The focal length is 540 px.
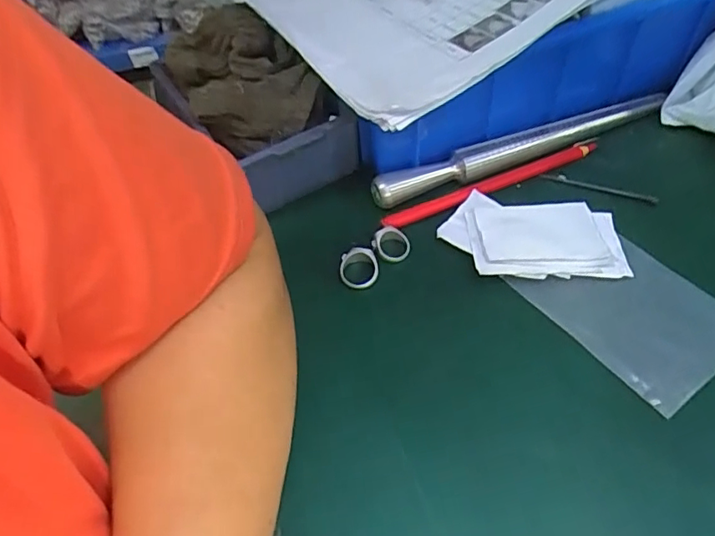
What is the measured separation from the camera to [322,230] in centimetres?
36.0

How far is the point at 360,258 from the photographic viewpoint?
33.5cm

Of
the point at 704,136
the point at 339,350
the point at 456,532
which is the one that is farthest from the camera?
the point at 704,136

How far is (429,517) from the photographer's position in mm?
248

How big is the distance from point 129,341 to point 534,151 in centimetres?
29.1

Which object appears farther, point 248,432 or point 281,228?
point 281,228

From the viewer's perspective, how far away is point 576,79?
1.237ft

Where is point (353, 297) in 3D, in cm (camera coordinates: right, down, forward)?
(-0.2, 1.8, 33.1)

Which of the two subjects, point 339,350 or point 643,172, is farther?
point 643,172

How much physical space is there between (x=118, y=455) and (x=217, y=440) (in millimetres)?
39

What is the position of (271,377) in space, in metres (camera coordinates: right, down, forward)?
(-0.037, 0.048, 0.238)

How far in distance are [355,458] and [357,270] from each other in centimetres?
11.5

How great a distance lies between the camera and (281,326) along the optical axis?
0.828ft

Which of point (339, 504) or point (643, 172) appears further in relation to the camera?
point (643, 172)

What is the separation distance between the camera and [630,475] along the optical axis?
0.816 ft

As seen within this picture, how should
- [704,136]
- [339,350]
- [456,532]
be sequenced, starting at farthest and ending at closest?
[704,136]
[339,350]
[456,532]

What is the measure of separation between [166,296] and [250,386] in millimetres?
52

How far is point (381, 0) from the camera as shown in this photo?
37.2cm

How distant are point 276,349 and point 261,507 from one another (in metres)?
0.065

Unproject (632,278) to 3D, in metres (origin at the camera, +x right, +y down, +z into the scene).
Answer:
(0.159, 0.006, 0.315)

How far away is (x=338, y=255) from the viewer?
1.118 feet

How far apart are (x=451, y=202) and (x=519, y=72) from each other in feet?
0.295

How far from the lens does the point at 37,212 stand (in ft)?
0.508
